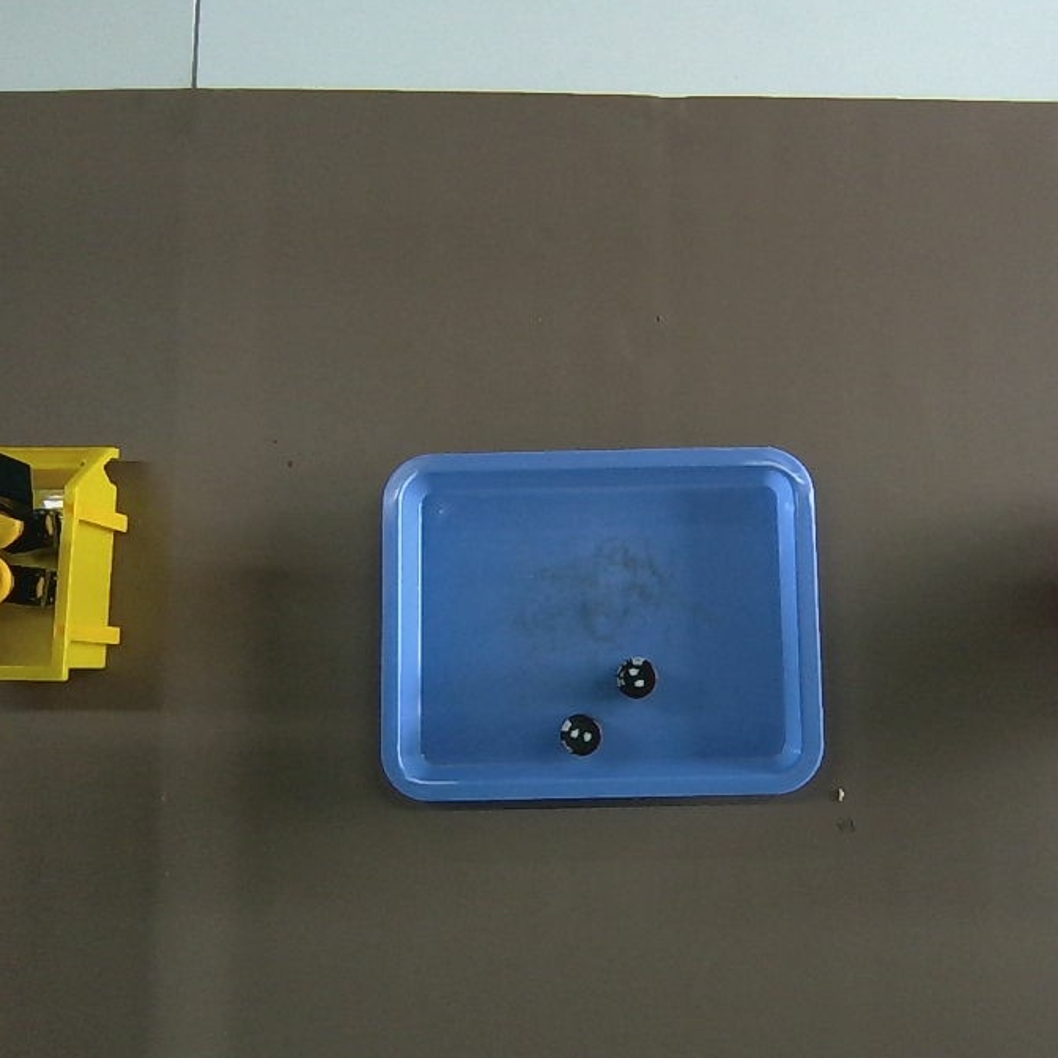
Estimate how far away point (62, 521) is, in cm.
80.1
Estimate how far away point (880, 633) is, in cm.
84.8
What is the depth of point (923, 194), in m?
0.888
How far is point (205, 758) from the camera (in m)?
0.837
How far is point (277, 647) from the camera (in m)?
0.848
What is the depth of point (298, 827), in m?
0.839
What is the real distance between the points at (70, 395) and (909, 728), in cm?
72.4
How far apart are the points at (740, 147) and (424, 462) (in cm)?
36.9
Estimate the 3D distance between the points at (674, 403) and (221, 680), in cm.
42.0
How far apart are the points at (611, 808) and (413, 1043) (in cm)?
22.9
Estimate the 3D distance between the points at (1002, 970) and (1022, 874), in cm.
7.3
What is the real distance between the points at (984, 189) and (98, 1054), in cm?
96.8
